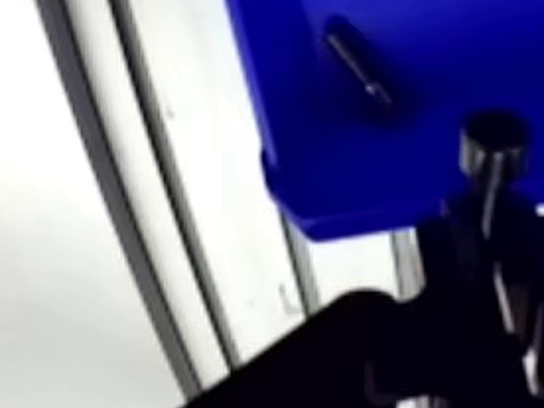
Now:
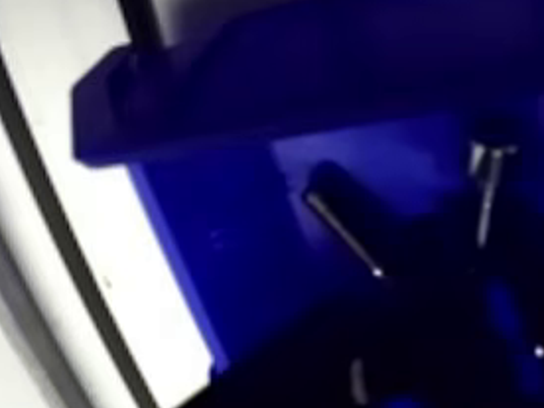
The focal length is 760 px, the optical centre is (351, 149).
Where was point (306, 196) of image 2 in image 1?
[326, 37]
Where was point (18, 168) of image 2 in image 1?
[113, 27]
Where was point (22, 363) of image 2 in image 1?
[94, 184]
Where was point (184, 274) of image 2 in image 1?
[255, 80]
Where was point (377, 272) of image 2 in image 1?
[369, 88]
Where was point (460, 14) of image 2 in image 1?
out of view
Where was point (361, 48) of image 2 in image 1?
out of view
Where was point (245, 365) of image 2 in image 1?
on the gripper
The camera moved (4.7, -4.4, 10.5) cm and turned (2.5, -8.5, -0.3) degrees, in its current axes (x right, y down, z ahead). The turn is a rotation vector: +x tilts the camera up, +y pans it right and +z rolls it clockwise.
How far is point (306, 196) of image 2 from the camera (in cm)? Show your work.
Match in image 1: (326, 37)
Lens distortion: small
With the camera's turn undone = (326, 37) rotated by (-2.5, 8.5, 0.3) degrees = (439, 70)
Shift in x = 439 - 306 = 133 px
Pixels from centre = 439 - 351 = 88 px
Depth = (focal length × move right - pixels from centre × move ahead) / shift = (760 × 4.7 - 88 × 10.5) / 133 = (3572 - 924) / 133 = 2648 / 133 = 19.9 cm
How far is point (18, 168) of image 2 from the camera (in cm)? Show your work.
Match in image 1: (113, 27)
Lens distortion: too large to triangulate
Depth by eye ≈ 21.2 cm
